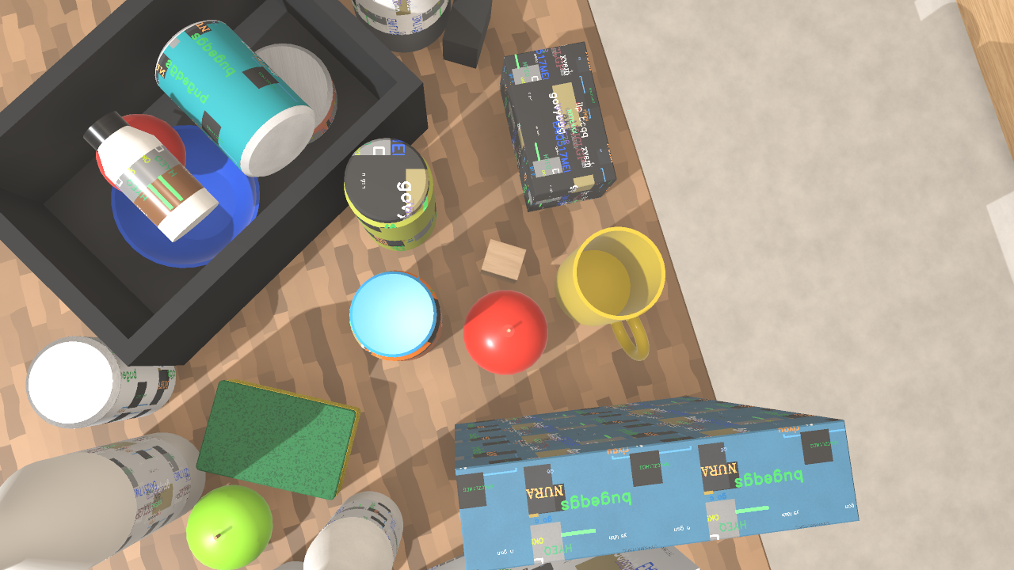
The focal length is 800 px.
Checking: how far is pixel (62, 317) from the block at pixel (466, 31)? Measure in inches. That's roughly 16.9 inches.
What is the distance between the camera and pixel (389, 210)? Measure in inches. Looks like 22.3 inches.
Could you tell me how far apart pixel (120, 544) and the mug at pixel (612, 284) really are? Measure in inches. 17.1 inches
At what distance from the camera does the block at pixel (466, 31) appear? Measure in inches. Depth: 27.1 inches.
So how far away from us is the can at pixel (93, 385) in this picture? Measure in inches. 22.3 inches, roughly.
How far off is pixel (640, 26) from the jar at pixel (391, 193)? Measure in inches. approx 51.2 inches
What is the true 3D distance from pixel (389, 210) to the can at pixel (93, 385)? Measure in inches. It's about 9.7 inches.
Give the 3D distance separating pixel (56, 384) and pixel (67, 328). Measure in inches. ~5.5 inches
